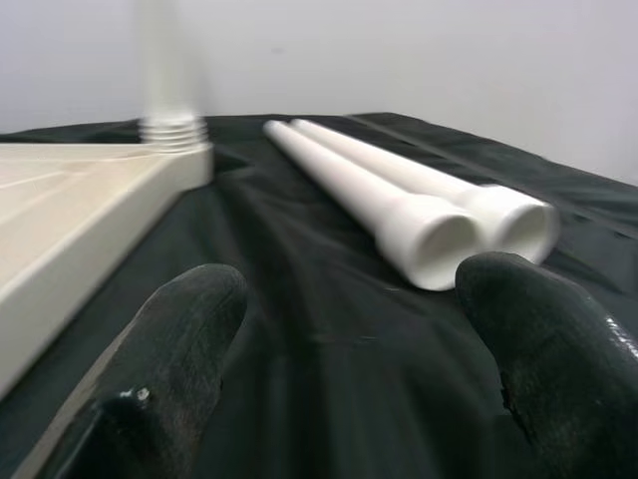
farther from camera: pixel x=43, y=379 or pixel x=403, y=136? Use a full sentence.

When pixel x=43, y=379 and pixel x=403, y=136 are compared by camera distance, the farther is pixel x=403, y=136.

which one closer to camera, pixel x=472, y=163 or pixel x=614, y=138? Use a full sentence.

Of the two, pixel x=472, y=163 and pixel x=614, y=138, the one nearest the camera is pixel x=472, y=163.

Is pixel x=47, y=386 out past 11 centimeters from the camera?

yes

Distance of pixel x=386, y=408 from the lens? No need to be exact. Use a full sentence.

The z-distance from the camera to pixel x=386, y=408 is 13 centimeters.

Please estimate how far pixel x=541, y=425 lies from pixel x=403, y=136. No need to be exact. Use a full sentence.

The 3D distance between pixel x=541, y=425 and pixel x=403, y=136 comes to 52 centimeters.

